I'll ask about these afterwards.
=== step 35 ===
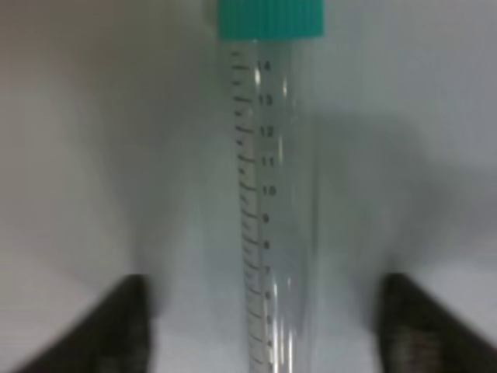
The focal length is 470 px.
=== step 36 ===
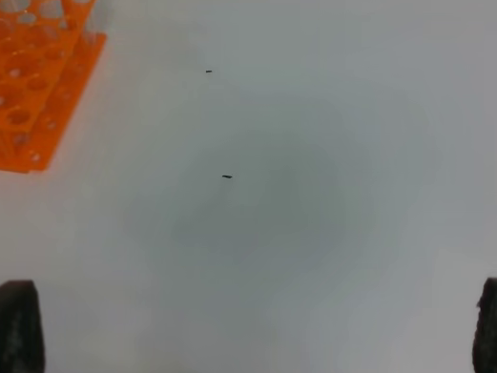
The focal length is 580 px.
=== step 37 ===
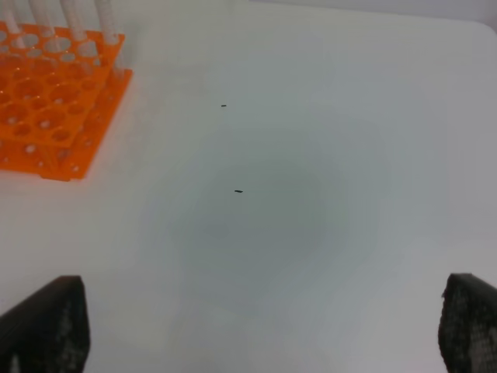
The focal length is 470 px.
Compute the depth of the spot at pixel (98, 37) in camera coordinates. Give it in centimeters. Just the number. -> 49.9
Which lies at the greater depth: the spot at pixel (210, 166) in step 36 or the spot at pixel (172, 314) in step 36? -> spot at pixel (210, 166) in step 36
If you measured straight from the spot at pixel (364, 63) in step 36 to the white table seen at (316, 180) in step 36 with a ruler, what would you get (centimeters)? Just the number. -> 15.3
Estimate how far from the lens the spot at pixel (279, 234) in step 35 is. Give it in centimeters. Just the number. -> 11.0
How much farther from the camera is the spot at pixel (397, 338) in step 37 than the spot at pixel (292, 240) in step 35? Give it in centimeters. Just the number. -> 26.7
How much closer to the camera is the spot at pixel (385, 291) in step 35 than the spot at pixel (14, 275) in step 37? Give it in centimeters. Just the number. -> 29.1
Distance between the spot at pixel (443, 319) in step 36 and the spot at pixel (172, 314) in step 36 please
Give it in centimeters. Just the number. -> 18.2
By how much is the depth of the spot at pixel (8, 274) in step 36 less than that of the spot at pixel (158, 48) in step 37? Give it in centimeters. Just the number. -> 19.9
